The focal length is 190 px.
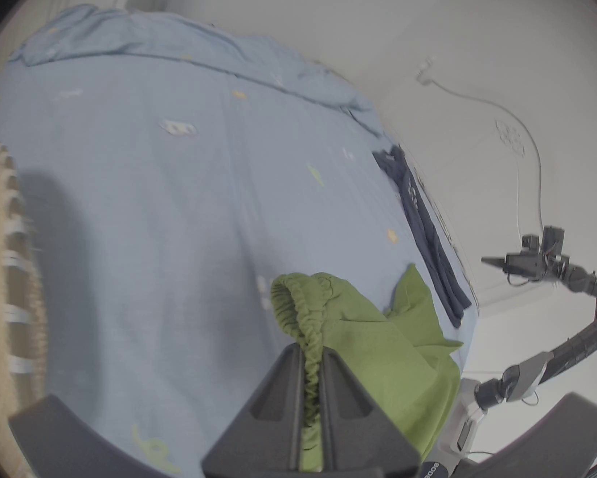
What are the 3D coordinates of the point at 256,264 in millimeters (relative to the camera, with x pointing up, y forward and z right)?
(-27, 194, -44)

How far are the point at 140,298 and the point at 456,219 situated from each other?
1149mm

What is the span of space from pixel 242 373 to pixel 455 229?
1.082 meters

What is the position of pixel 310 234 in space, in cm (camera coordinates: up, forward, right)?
(0.6, 25.7, 1.6)

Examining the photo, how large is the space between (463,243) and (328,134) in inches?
33.64

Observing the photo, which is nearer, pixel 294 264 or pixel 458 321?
pixel 294 264

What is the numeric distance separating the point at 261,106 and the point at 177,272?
0.367m

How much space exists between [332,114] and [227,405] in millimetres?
749

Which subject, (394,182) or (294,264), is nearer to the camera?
(294,264)

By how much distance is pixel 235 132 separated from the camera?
0.269 meters

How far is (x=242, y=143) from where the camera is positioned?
26.6 centimetres

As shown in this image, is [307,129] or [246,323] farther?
[307,129]

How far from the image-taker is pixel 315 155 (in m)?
0.365

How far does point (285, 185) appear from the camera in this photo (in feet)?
0.900

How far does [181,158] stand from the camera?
19.8 cm

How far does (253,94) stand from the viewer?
359 millimetres

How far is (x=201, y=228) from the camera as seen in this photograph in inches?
7.03

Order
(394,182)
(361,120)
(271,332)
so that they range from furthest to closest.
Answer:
(361,120), (394,182), (271,332)

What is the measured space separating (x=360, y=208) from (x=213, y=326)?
32.9cm

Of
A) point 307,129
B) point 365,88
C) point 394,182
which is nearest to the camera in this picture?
point 307,129

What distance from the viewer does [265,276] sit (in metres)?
0.194

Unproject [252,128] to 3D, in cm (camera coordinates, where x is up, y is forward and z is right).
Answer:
(19.0, 29.6, -8.1)

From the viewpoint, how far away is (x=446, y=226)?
81.2 cm
